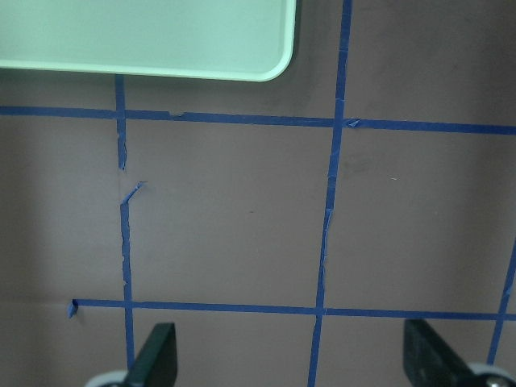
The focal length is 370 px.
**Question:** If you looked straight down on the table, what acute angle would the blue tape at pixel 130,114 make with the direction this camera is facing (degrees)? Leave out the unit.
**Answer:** 85

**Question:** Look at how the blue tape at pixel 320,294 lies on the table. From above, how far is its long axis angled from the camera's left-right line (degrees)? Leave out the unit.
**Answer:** 88

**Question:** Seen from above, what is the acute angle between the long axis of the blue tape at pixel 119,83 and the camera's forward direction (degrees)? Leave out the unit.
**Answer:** 5

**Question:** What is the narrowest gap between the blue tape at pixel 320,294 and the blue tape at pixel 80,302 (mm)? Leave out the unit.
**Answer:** 240

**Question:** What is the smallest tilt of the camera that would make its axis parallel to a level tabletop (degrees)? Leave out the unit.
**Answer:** 75

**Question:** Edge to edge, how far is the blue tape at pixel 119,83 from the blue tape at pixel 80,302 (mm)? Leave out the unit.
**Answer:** 171

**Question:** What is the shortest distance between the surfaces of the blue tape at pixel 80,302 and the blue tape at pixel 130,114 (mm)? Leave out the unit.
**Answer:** 231

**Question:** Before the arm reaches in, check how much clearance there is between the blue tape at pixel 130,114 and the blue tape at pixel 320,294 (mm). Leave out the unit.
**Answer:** 98

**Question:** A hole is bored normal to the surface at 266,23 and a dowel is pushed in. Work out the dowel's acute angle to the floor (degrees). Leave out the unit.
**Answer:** 90

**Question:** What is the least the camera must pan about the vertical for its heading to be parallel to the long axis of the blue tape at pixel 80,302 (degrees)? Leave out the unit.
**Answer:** 88

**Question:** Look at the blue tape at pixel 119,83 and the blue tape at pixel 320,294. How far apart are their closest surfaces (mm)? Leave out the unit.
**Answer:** 241

